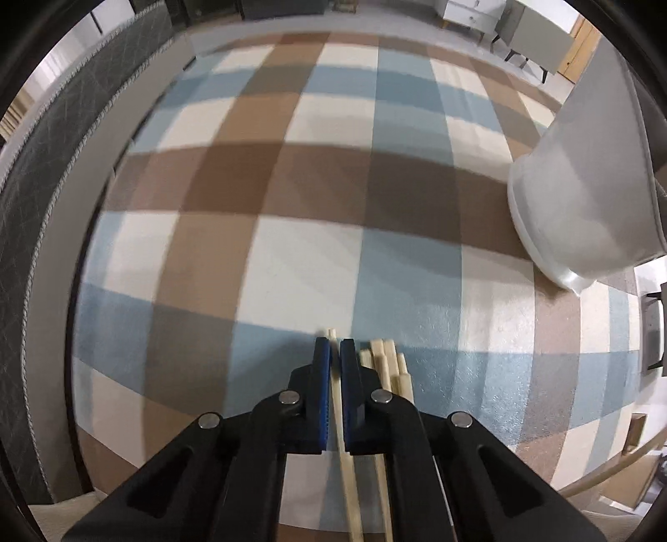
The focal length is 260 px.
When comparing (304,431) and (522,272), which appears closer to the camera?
(304,431)

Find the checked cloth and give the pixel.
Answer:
[317,200]

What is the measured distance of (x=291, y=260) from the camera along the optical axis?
0.14 metres

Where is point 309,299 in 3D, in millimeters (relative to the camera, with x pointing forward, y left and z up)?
(137, 12, -8)

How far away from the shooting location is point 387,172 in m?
0.15

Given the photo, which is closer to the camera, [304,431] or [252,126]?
[304,431]

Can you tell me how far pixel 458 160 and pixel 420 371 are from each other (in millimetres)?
150

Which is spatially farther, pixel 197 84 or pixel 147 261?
pixel 197 84

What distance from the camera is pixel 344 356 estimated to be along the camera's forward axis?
0.336 feet

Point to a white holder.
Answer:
(584, 196)

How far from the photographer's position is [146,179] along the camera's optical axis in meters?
0.16

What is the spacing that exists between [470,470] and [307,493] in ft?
0.37

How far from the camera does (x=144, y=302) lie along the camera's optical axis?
0.447ft

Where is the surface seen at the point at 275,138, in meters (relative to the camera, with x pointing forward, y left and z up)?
(0.163, 0.042, 0.106)

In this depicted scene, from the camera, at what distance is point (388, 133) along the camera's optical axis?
164mm

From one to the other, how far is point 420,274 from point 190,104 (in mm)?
260

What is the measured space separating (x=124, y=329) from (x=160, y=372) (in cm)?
4.4

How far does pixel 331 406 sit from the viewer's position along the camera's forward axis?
4.71 inches

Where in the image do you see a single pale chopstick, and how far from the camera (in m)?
(349, 492), 0.112 m

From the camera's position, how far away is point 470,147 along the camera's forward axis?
16.3cm
